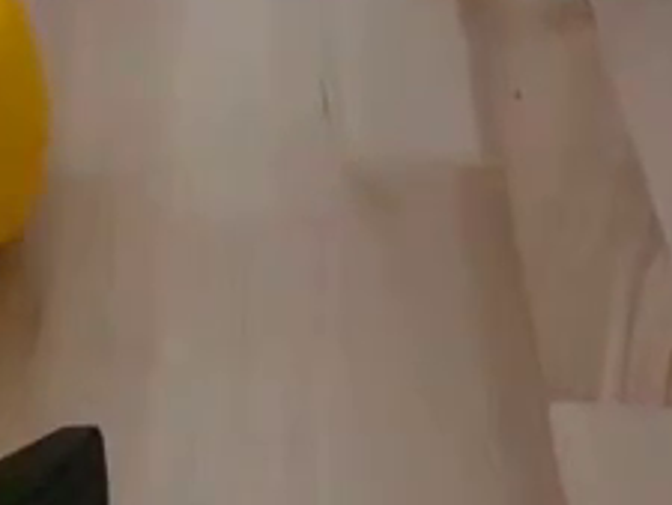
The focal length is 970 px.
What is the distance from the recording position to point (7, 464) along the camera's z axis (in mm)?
93

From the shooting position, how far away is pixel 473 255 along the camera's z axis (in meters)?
0.259

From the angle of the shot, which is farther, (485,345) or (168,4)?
(168,4)

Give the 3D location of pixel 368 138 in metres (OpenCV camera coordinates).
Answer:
(0.010, -0.032, 0.281)

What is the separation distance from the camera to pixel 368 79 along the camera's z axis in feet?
0.977

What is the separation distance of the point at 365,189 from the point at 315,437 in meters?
0.080

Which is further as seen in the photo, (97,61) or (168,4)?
(168,4)

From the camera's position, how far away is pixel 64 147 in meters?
0.257

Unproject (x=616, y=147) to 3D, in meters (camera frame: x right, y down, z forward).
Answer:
(0.087, -0.032, 0.298)

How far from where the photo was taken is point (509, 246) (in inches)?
10.37

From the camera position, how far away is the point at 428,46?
0.314 meters

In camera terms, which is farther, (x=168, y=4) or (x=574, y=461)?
(x=168, y=4)

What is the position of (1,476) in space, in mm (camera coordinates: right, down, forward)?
(-31, 21, 90)

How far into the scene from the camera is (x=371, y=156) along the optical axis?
10.87 inches

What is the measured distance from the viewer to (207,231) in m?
0.247

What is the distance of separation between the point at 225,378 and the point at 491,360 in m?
0.066

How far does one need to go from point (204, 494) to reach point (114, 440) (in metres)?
0.023

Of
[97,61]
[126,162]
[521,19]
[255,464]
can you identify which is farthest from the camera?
[521,19]

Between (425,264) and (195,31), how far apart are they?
10.5 cm

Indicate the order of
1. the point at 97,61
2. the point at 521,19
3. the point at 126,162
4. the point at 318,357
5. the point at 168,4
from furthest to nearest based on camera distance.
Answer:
the point at 521,19
the point at 168,4
the point at 97,61
the point at 126,162
the point at 318,357

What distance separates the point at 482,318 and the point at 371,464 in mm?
53

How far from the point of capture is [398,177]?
27.3 cm

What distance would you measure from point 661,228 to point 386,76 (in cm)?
9.4
